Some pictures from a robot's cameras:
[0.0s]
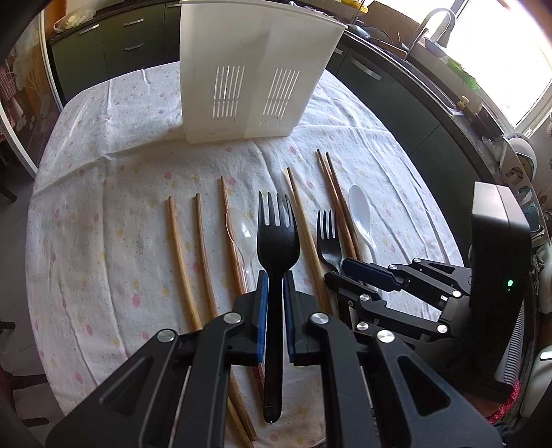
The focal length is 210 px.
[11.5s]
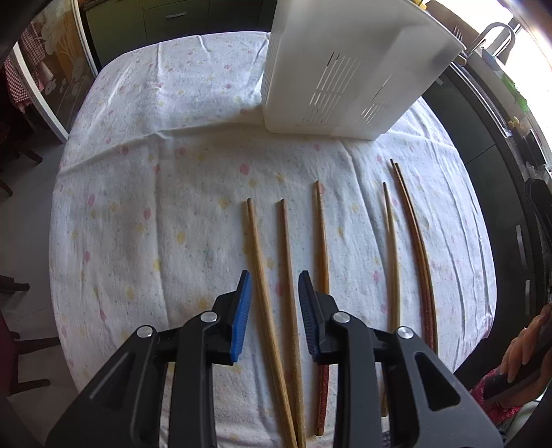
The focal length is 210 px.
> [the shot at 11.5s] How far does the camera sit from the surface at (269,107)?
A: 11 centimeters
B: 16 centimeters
B
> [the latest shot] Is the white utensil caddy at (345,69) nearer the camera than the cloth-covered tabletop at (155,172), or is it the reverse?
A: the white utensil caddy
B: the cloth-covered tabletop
A
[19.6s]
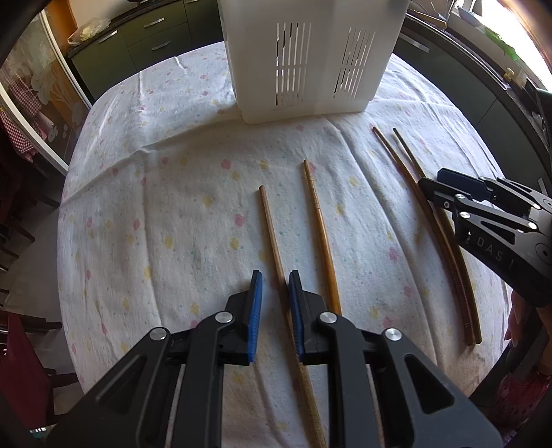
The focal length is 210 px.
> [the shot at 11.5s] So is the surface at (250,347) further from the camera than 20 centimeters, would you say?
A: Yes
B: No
B
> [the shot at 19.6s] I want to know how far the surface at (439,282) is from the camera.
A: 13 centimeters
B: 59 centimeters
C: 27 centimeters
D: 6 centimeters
A
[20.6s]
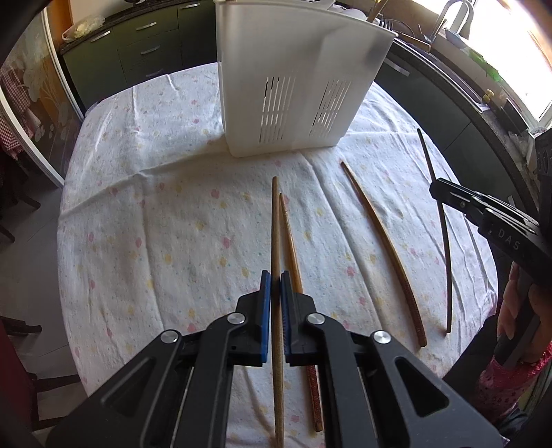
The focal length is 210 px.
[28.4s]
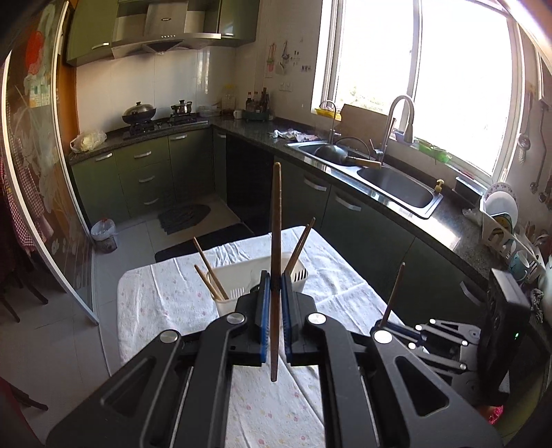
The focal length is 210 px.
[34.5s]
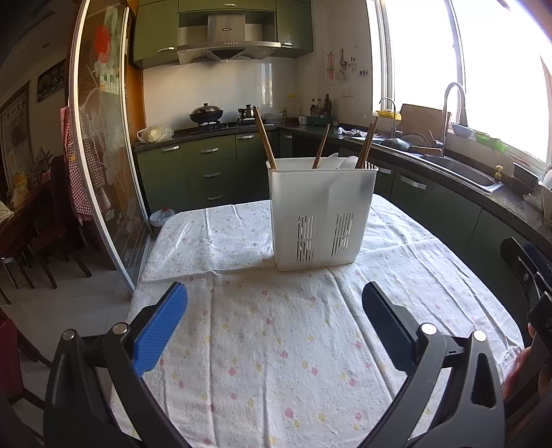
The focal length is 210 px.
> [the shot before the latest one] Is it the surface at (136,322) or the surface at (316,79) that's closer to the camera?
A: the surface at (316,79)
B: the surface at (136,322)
B
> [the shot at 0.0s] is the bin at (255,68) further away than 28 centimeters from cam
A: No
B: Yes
A
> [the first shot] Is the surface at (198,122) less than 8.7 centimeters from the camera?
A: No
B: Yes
A
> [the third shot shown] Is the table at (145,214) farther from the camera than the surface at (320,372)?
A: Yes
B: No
A
